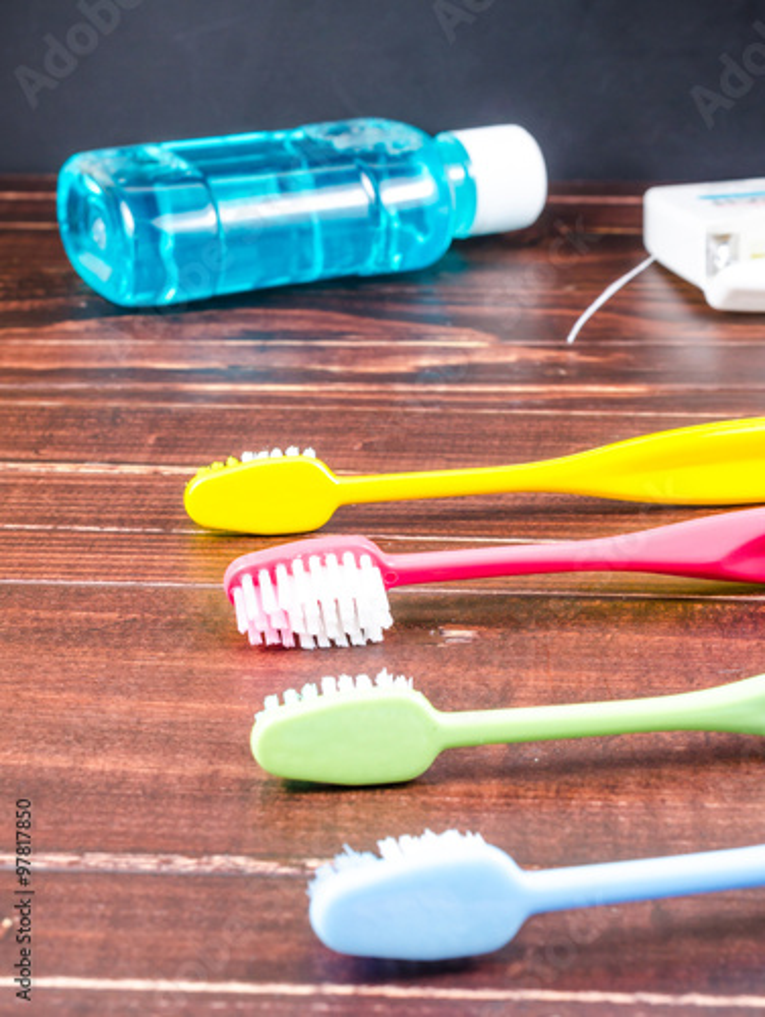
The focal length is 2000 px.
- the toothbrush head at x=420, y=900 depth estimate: 0.325 m
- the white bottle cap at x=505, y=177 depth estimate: 0.568 m
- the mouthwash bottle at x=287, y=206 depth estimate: 0.550 m
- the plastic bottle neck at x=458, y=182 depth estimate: 0.566 m
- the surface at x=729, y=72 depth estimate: 0.598 m
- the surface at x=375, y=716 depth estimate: 0.354 m
